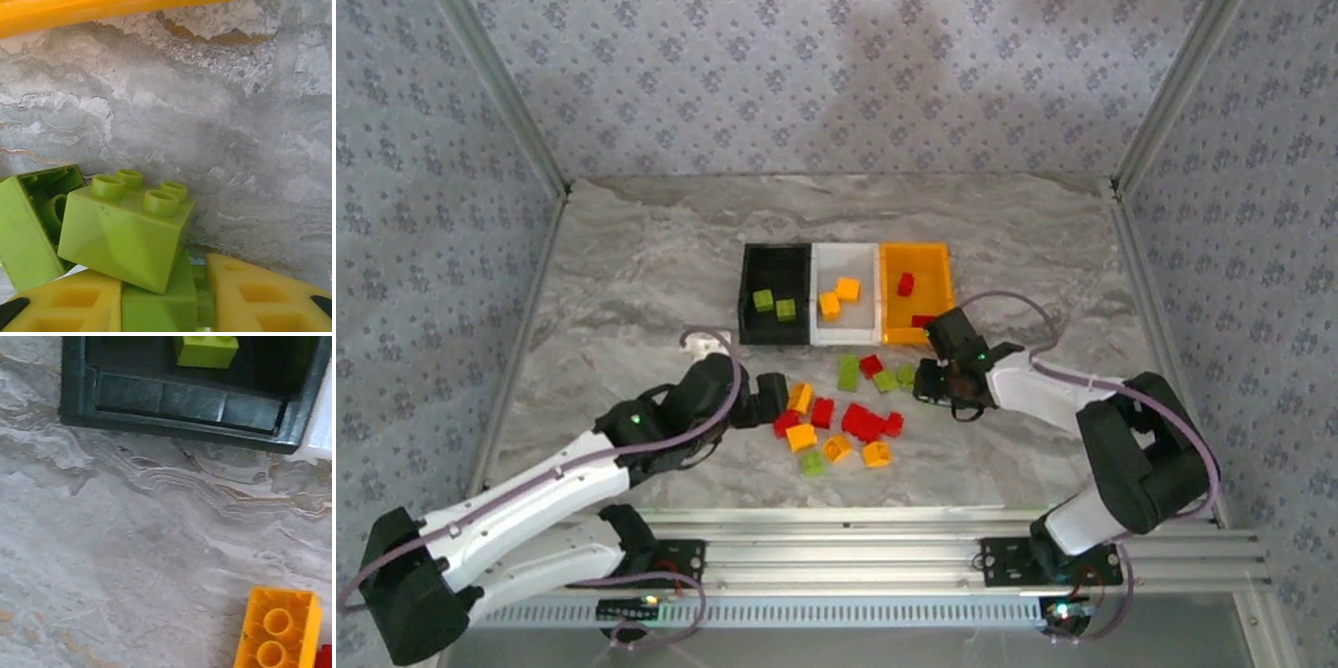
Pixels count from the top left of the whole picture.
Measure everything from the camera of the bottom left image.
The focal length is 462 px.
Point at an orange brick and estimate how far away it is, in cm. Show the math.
Location: (276, 640)
Opposite edges: (240, 633), (317, 648)
Span in the image = √((317 − 240)² + (648 − 633)²) = 78 px
Real span ≈ 3.6 cm
Depth = focal length × real span ÷ span in the image = 462 × 3.6 ÷ 78 = 21.3 cm
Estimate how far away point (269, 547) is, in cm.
25.3
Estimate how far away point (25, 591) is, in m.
0.21
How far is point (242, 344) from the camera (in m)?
0.28
